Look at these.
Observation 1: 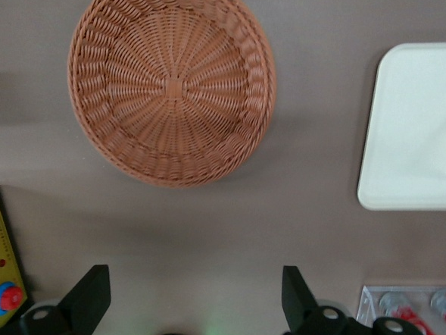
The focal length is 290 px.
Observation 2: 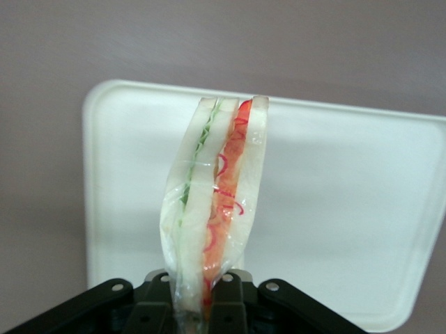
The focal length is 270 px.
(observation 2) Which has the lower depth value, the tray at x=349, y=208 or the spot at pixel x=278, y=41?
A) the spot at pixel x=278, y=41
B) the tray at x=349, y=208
A
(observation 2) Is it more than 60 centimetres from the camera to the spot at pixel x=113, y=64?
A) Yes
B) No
B
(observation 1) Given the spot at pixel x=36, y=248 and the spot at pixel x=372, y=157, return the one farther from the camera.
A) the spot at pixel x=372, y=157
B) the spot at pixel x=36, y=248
B
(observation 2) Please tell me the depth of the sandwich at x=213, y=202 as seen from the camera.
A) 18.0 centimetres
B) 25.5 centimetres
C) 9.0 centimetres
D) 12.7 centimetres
D
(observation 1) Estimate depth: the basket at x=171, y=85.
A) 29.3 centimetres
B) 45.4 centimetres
B
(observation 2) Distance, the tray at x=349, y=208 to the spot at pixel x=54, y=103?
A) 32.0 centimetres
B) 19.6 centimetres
A
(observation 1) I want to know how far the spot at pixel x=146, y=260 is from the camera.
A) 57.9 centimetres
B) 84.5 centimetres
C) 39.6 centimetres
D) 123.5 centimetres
A
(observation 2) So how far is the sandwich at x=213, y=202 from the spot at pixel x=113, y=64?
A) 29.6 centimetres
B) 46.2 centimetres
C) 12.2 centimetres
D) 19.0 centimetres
D
